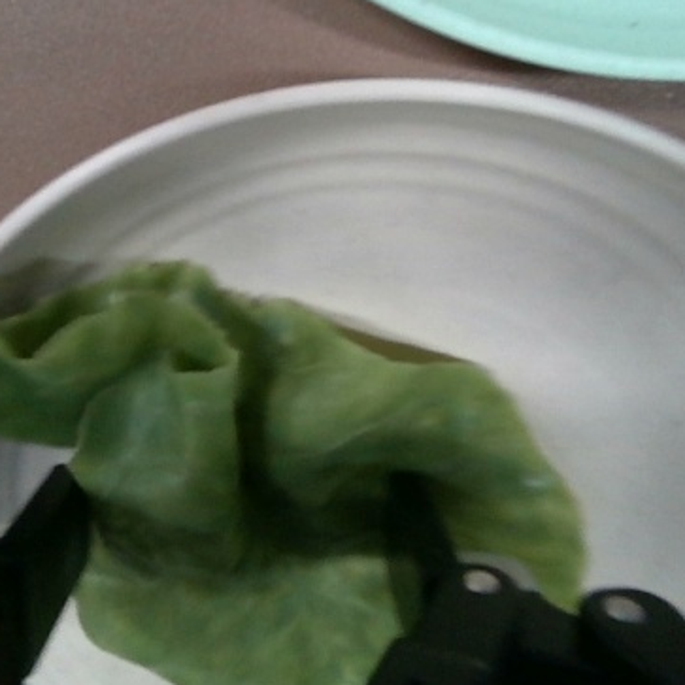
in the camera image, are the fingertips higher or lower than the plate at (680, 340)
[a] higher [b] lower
[b] lower
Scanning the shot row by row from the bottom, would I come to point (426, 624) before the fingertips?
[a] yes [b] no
[a] yes
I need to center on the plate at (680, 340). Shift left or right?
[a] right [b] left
[a] right
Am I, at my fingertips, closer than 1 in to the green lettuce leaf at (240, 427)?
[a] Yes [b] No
[b] No
